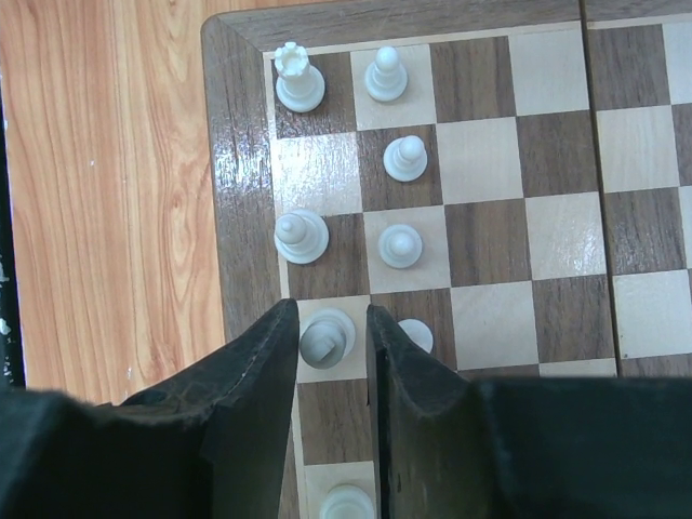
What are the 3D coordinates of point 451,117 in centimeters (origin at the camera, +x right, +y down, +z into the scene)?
(3.9, -5.3, 17.2)

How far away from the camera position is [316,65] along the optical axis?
175 millimetres

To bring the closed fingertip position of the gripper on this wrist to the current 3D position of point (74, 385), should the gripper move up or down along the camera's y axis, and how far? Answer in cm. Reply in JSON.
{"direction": "down", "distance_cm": 3.7}

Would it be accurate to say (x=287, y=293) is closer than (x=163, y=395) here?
No

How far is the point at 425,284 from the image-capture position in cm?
17.2

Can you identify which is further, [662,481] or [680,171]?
[680,171]

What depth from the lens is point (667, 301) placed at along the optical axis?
0.552 ft

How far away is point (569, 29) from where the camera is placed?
0.171 meters

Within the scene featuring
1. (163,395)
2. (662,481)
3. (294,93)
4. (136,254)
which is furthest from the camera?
(136,254)

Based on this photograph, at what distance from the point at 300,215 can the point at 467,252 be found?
63mm

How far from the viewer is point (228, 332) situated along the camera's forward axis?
17.5 cm

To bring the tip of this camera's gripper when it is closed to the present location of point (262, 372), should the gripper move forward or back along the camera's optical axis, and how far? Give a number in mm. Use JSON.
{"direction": "back", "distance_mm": 59}

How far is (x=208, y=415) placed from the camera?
6.1 cm

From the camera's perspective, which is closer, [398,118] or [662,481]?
[662,481]

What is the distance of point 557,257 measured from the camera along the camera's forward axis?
6.69 inches

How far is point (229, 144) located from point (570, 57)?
13.2 centimetres

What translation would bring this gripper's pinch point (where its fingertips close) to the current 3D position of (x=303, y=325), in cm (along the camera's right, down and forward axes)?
(-1.1, 0.8, 2.4)

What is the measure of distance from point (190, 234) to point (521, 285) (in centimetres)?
13.7

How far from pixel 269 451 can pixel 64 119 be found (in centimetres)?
18.1

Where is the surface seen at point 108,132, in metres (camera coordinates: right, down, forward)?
(-0.104, -0.056, 0.202)

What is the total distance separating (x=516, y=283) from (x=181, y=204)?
0.463ft

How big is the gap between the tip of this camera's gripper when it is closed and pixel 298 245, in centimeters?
2.8

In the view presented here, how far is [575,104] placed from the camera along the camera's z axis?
0.171 meters

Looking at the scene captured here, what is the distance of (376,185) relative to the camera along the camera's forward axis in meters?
0.173

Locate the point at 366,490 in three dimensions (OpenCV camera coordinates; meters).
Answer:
(0.007, 0.085, 0.171)

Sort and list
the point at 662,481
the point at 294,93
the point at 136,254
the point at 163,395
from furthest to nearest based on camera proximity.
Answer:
the point at 136,254, the point at 294,93, the point at 163,395, the point at 662,481

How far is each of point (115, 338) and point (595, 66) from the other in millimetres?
222
